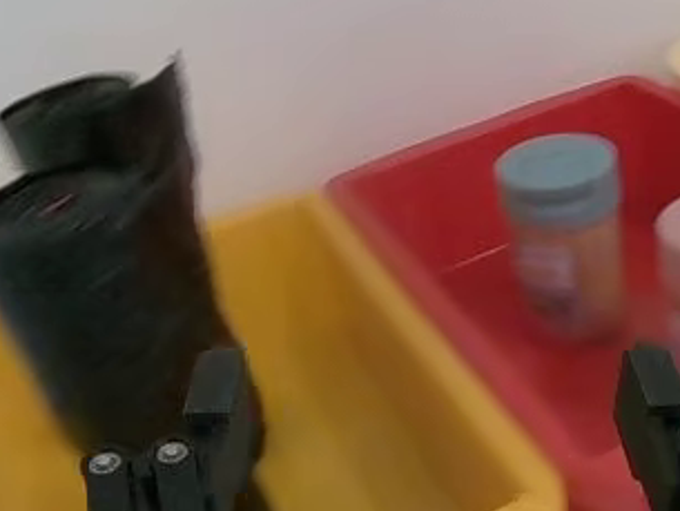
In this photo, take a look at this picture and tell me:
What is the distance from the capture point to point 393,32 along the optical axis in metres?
0.477

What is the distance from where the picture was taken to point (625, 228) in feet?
1.490

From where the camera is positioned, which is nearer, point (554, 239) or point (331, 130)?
point (554, 239)

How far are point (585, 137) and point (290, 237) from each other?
14.6 centimetres

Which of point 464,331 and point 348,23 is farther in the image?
point 348,23

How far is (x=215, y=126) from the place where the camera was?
1.546ft

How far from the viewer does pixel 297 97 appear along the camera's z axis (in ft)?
1.565

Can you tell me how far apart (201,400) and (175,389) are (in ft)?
0.265

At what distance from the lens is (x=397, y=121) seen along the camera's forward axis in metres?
0.498

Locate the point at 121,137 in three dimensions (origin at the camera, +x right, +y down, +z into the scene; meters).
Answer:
(-0.070, -0.038, 0.295)

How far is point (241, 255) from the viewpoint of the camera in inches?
16.58

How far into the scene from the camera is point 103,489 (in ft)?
0.471

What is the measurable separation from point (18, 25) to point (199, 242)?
233 mm

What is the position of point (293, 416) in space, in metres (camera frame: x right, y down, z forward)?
(-0.020, 0.071, 0.391)

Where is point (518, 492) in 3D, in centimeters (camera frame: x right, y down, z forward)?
(4.9, 6.4, 23.4)

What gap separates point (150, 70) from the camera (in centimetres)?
45.1

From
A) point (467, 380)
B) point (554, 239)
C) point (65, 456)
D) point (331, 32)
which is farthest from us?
point (331, 32)

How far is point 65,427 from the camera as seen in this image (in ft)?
0.771

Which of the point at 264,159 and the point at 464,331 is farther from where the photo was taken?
the point at 264,159

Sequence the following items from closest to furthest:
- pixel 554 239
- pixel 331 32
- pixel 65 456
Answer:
pixel 554 239 < pixel 65 456 < pixel 331 32

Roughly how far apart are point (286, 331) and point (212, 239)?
0.199ft

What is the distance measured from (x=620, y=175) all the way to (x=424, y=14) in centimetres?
13.6

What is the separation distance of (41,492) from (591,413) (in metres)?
0.233
